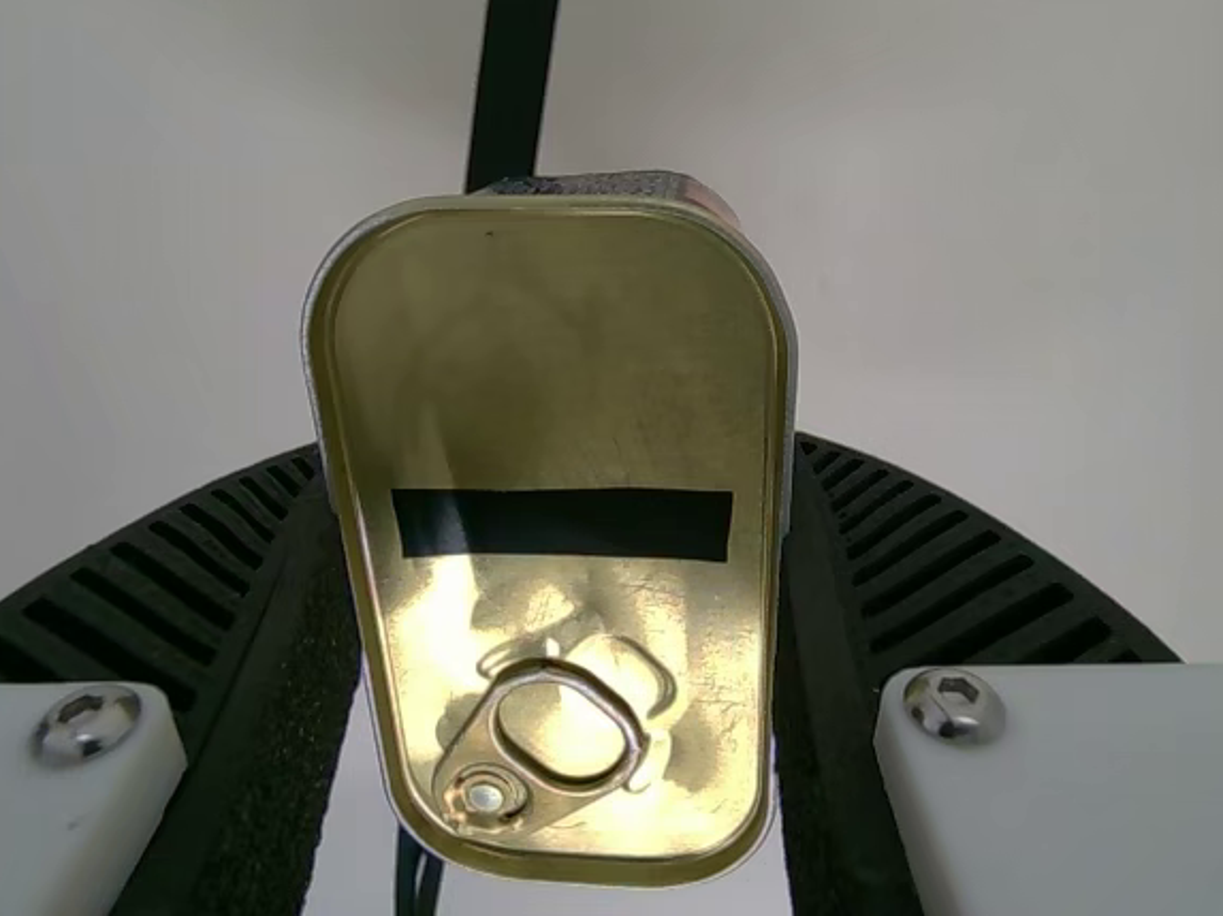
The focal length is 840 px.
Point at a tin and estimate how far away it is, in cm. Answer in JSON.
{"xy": [556, 351], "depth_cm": 9.5}
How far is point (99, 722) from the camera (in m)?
0.063
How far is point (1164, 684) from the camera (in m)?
0.064
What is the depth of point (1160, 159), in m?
0.231
